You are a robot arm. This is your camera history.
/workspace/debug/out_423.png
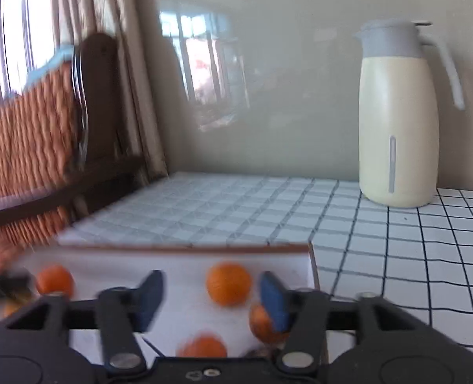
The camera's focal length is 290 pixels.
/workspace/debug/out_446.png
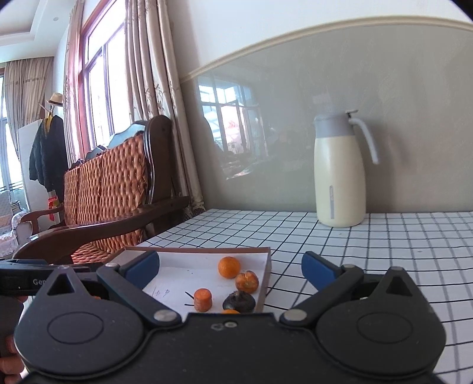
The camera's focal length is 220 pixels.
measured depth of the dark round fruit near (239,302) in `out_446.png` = 27 cm.
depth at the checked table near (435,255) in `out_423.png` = 27 cm.
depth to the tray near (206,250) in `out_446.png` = 41 cm.
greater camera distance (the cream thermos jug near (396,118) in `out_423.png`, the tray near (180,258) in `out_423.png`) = The cream thermos jug.
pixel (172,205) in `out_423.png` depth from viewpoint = 51 cm.
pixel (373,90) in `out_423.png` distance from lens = 37 cm.
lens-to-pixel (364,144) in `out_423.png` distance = 41 cm.
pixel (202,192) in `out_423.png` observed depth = 56 cm.
